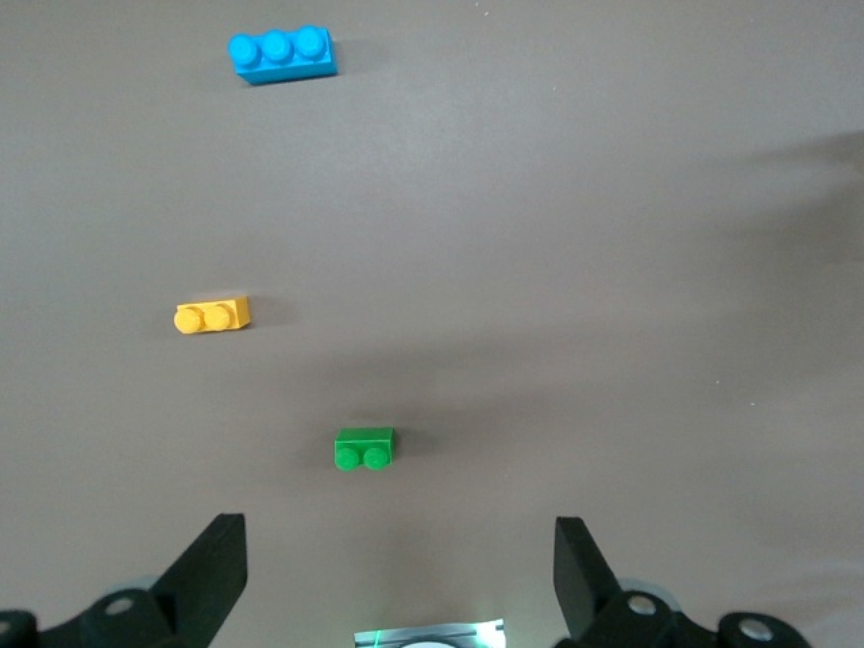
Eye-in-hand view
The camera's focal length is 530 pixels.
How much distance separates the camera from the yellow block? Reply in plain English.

Looking through the camera, the yellow block is about 53.8 centimetres away.

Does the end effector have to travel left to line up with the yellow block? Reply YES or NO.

YES

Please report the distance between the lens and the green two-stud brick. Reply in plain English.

The range from the camera to the green two-stud brick is 57.5 centimetres.

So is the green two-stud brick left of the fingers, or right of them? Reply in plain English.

The side of the gripper that the green two-stud brick is on is the left.

